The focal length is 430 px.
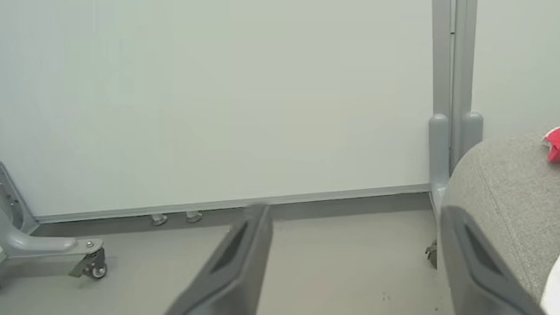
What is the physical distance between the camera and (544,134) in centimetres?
43.6

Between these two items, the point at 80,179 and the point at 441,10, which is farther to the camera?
the point at 80,179

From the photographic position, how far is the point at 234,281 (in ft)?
0.281

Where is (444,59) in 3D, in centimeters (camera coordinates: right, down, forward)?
(30.7, -18.2, 76.5)

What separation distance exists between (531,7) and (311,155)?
49.4 cm

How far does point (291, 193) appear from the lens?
94.8 cm

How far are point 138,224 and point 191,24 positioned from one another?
0.538 metres

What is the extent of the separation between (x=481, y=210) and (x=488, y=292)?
360 mm

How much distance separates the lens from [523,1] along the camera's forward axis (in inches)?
27.28

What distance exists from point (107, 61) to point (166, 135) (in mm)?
174

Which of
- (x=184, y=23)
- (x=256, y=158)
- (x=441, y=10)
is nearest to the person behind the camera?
(x=441, y=10)

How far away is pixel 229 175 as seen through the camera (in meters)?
0.951

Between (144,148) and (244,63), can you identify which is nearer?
(244,63)

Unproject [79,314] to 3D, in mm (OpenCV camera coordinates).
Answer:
(-388, 308, 864)

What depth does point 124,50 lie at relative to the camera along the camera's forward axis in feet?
2.807

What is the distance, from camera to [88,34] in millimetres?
850

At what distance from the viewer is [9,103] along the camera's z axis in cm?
94.5

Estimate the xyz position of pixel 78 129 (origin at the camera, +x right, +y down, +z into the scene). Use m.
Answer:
(-0.415, -0.056, 0.950)

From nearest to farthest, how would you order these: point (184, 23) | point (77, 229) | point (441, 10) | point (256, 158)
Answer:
1. point (441, 10)
2. point (184, 23)
3. point (256, 158)
4. point (77, 229)

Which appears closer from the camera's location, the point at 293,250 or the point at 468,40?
the point at 468,40

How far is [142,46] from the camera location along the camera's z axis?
33.34 inches

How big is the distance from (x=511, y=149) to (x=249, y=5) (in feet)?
1.734

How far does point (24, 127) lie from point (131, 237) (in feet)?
1.081
